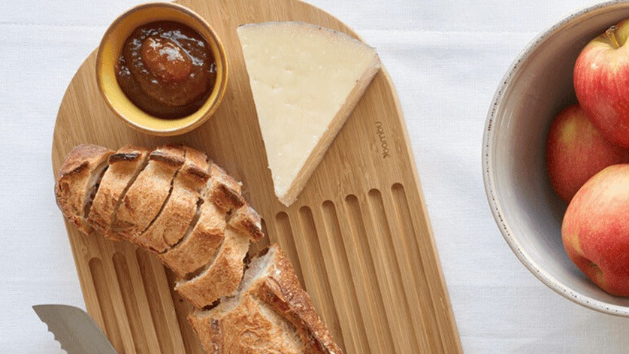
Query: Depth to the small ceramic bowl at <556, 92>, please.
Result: Around 0.764 m.
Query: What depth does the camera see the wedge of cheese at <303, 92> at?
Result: Around 0.809 m.
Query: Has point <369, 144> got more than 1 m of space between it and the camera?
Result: No.
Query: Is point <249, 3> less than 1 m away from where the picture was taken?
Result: Yes.
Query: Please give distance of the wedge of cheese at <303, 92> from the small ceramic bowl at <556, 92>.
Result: Around 0.144 m.
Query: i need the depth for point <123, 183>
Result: Around 0.789 m.
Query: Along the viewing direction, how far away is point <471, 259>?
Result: Around 0.840 m.
